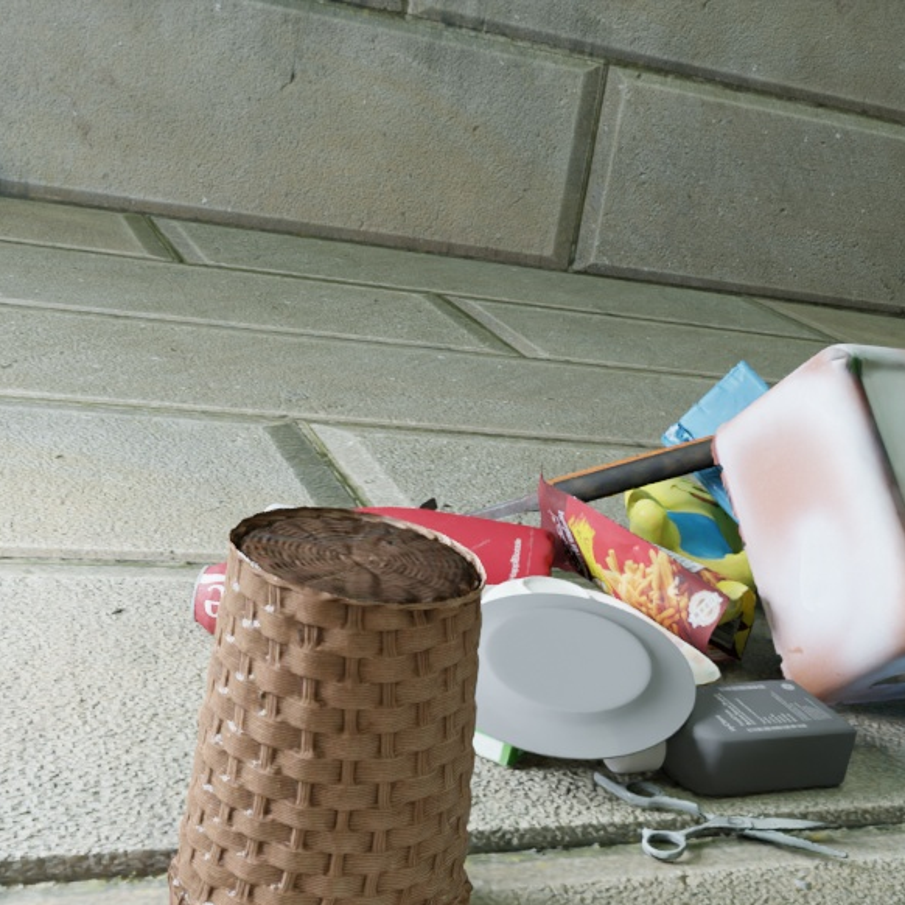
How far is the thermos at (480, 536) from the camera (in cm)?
117.5
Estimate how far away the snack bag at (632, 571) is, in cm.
117.8
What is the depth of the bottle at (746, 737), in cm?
98.9
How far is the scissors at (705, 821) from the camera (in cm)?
92.0
